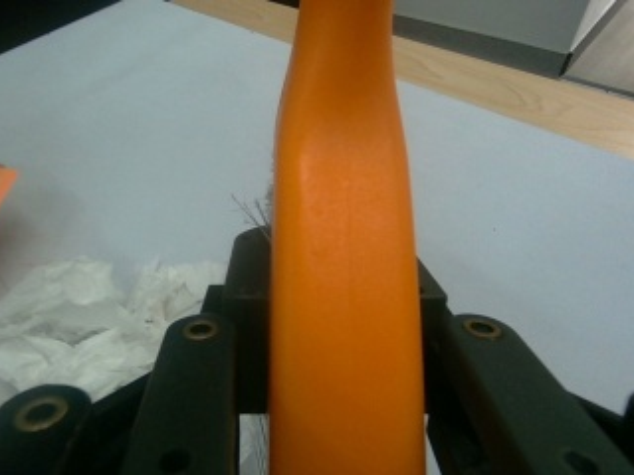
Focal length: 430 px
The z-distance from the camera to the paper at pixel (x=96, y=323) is 0.170 m.
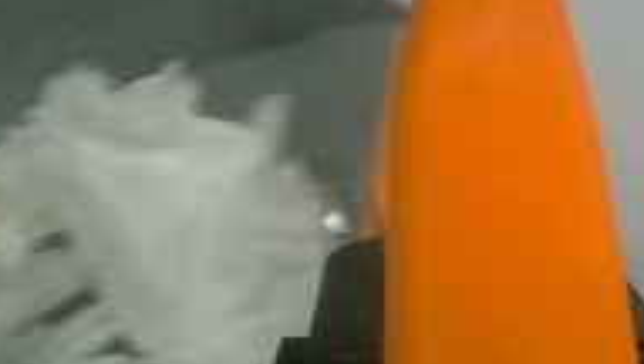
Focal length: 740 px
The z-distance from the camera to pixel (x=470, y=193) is 0.080 m.
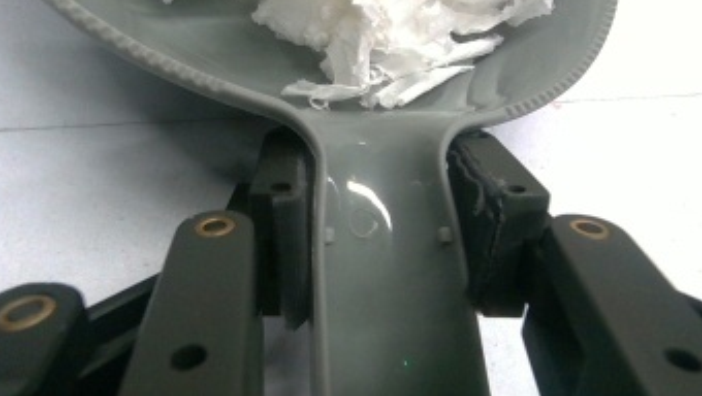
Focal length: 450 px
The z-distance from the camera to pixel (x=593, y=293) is 0.063 m.
